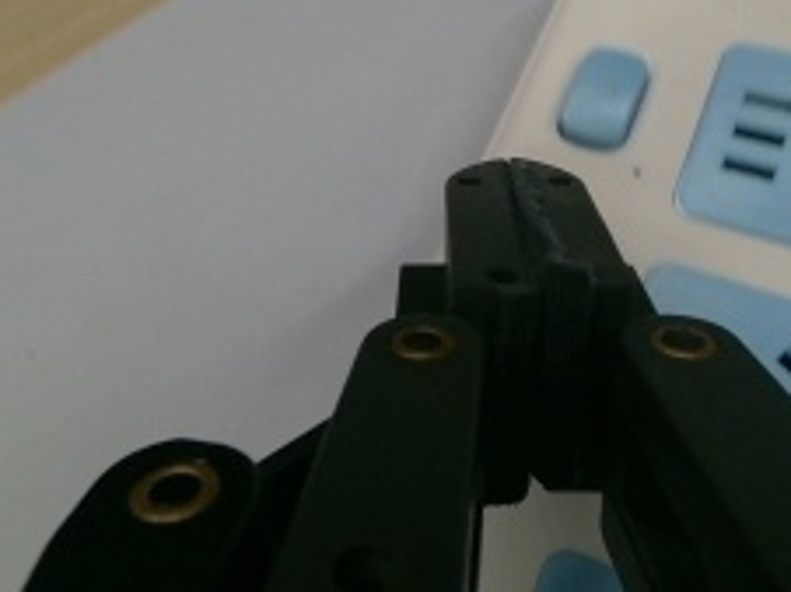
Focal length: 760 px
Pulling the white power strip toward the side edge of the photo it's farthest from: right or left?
left

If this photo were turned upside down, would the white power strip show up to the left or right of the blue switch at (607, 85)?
left

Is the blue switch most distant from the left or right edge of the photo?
left

